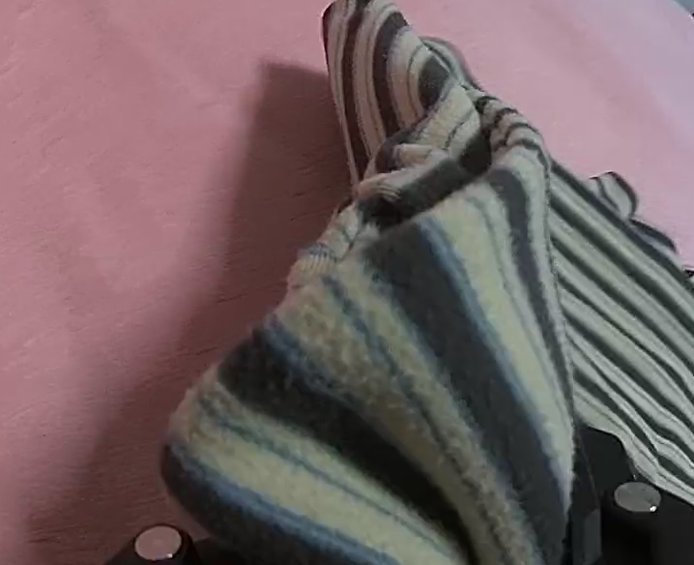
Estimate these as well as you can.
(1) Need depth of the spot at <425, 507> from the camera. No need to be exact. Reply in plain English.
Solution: Relative to the camera, the spot at <425, 507> sits at a depth of 73 mm.
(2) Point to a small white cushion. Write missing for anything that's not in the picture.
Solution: missing
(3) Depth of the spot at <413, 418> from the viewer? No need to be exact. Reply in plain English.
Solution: The distance between the lens and the spot at <413, 418> is 72 mm.
